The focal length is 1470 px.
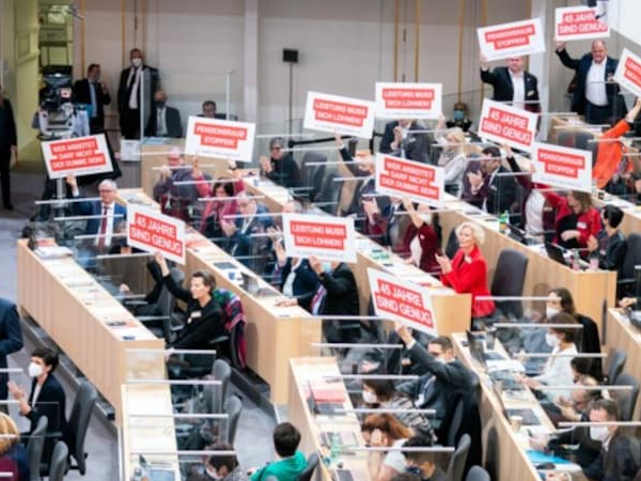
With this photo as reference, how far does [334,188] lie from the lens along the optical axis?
14039 mm

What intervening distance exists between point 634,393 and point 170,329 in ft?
14.1

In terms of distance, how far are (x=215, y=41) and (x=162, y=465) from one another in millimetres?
12216

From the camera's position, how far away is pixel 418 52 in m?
19.4

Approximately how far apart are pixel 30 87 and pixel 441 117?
807cm

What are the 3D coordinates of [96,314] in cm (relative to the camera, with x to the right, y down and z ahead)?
(-165, 55, 1092)

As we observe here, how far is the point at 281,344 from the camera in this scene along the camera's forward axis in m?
10.6

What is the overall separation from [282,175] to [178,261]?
12.2 ft

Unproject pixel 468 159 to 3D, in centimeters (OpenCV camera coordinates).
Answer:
(138, -75, 1370)

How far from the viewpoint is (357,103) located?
13.5 meters

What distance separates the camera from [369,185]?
13.3 metres

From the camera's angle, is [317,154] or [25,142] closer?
[317,154]

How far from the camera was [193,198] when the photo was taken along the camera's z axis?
13.7m

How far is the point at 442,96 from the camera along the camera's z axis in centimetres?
1810

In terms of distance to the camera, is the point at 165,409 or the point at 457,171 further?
the point at 457,171

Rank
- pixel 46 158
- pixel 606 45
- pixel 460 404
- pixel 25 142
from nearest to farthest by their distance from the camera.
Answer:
pixel 460 404
pixel 46 158
pixel 606 45
pixel 25 142

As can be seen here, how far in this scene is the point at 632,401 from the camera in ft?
27.8

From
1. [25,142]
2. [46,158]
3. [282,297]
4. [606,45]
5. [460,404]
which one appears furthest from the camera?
[25,142]

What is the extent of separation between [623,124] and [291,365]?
4696 mm

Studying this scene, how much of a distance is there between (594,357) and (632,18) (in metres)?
7.02

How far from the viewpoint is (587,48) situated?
17.9m

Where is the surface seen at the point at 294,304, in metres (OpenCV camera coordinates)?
(-0.19, 0.47, 10.94)
